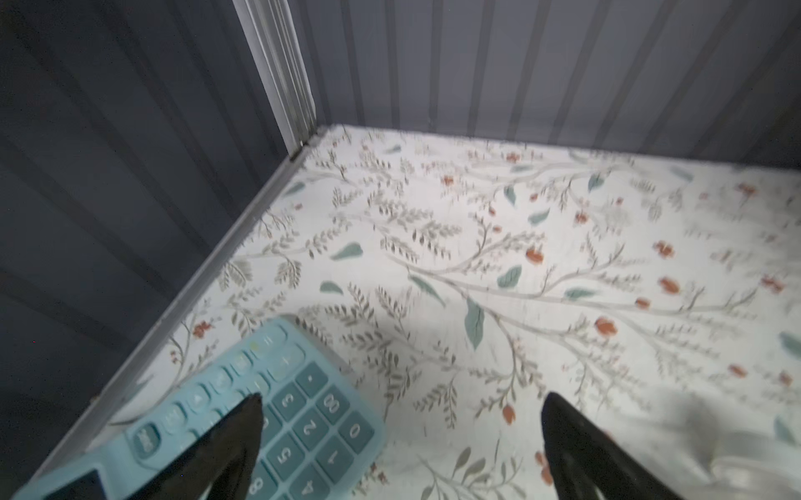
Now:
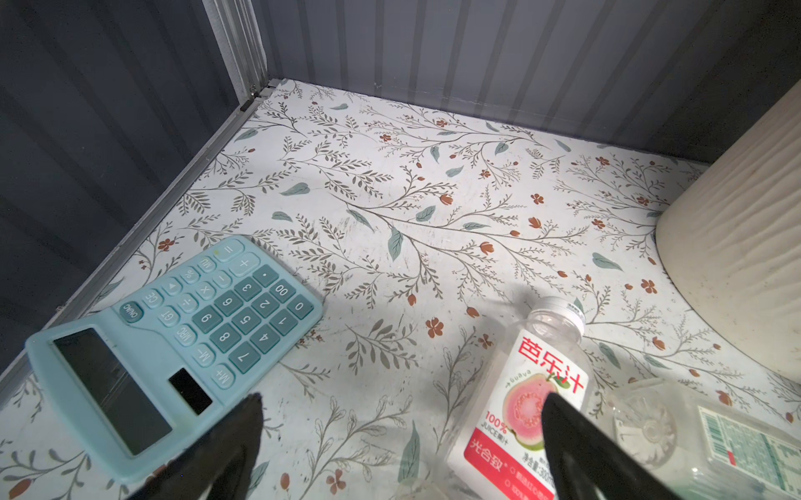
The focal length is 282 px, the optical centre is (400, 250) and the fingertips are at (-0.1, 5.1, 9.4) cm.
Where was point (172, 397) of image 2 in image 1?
out of view
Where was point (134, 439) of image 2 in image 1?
out of view
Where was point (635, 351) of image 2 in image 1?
out of view
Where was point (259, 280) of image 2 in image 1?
[303, 387]
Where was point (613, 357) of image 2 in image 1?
out of view
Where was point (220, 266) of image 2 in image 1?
[256, 367]
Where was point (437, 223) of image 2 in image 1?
[527, 291]
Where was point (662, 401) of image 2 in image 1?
out of view
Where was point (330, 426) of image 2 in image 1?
out of view
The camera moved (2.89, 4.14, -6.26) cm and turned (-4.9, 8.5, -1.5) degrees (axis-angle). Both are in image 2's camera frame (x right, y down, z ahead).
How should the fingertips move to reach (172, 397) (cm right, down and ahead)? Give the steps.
Match in image 1: out of view, so can't triangulate
Depth by eye ~ 17.9 cm
Right of the camera ~ -14.5 cm
Down from the camera ~ 8.8 cm
From the fingertips = (right, down, depth) - fingertips = (-14.5, 8.8, 17.9) - (-0.1, 5.1, 9.4) = (-14.4, 3.7, 8.5) cm
Between the fingers? no
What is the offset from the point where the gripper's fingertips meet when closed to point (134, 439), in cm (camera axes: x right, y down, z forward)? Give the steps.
Match in image 1: out of view, so can't triangulate
Depth by eye ~ 15.7 cm
Right of the camera ~ -14.9 cm
Down from the camera ~ 9.9 cm
From the fingertips = (right, down, depth) - fingertips = (-14.9, 9.9, 15.7) - (-0.1, 5.1, 9.4) = (-14.8, 4.8, 6.3) cm
Between the fingers? no
